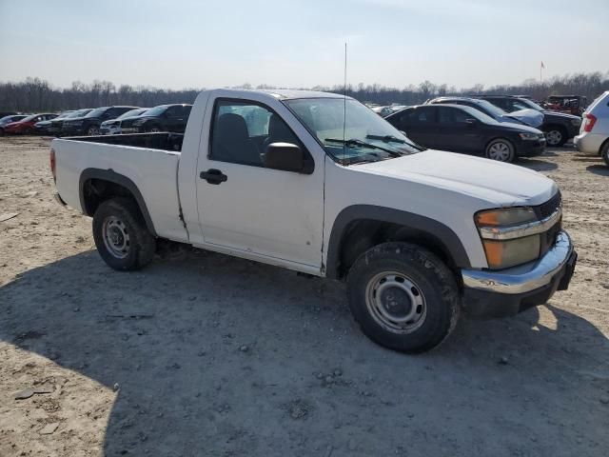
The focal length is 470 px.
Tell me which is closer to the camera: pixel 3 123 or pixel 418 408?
pixel 418 408

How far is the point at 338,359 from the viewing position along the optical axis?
3.46 m

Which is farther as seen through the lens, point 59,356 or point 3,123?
point 3,123

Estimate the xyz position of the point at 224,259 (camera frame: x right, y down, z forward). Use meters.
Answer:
(-0.93, 0.36, 5.49)

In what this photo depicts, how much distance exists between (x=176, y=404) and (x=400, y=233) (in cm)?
198

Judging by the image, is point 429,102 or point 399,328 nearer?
point 399,328

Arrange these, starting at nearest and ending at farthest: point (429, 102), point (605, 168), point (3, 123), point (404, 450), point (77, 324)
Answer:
point (404, 450)
point (77, 324)
point (605, 168)
point (429, 102)
point (3, 123)

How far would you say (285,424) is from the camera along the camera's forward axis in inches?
109

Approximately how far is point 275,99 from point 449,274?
1.99m

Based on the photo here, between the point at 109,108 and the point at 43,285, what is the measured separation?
78.0 ft

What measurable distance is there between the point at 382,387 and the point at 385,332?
51 centimetres

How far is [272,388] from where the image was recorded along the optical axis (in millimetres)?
3117

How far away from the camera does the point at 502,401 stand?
2.99m

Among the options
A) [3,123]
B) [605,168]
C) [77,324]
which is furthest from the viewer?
[3,123]

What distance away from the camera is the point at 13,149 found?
63.8 feet

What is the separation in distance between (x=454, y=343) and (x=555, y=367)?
70cm

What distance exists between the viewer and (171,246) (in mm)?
5352

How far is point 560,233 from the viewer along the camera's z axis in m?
3.84

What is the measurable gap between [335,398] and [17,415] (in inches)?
76.8

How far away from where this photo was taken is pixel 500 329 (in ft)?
12.7

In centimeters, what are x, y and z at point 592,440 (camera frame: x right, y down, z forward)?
(160, 118, 263)

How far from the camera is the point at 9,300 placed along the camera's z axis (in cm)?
449

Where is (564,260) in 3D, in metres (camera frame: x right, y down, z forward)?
(1.88, 0.23, 3.41)
